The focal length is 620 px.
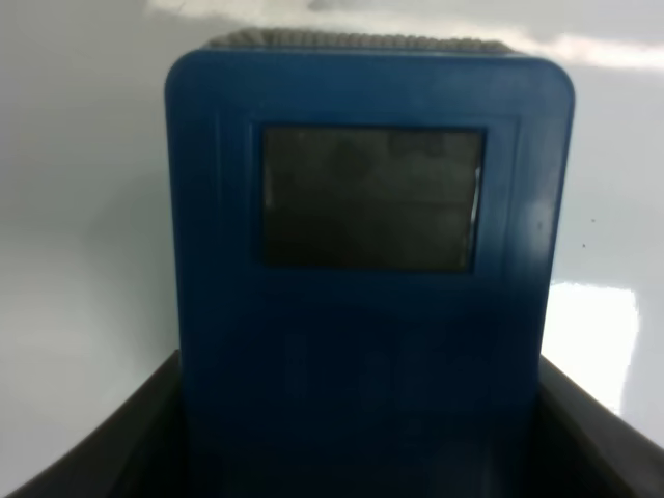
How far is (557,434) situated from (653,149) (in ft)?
0.325

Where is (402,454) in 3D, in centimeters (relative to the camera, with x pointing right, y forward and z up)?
(1.3, 11.0, -3.5)

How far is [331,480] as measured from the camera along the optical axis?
4.38 inches

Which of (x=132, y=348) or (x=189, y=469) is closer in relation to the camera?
(x=189, y=469)

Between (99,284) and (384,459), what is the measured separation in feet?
0.328

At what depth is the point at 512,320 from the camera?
10.4cm

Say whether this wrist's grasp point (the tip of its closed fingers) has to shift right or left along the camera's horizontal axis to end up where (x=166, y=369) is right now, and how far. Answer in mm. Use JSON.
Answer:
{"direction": "left", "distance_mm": 35}

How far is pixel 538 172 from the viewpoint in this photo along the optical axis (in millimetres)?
98

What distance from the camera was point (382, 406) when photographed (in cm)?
10.8

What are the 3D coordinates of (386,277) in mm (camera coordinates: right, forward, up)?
(9, 102, -4)

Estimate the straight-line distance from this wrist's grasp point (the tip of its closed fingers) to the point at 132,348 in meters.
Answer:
0.082

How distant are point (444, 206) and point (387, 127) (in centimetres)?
1.6

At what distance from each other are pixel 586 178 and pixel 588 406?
8.0cm

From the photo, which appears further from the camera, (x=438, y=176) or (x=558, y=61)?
(x=558, y=61)

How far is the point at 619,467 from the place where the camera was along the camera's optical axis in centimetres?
9.1

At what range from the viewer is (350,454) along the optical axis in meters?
0.110

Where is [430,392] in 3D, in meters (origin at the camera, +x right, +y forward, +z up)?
(0.017, 0.107, -0.024)

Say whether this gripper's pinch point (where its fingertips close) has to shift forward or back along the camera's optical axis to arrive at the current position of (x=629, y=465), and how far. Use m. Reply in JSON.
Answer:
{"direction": "back", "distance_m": 0.029}

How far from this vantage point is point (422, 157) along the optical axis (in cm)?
9.8

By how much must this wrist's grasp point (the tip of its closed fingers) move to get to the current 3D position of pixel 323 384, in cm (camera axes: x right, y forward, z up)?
(-0.6, -1.3, 0.8)

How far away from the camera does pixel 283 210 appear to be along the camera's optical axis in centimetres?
10.0

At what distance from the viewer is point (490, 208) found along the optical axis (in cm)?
10.0

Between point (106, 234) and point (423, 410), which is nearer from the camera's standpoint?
point (423, 410)

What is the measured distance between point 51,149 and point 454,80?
0.384 feet

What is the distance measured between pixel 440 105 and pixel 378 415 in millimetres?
53
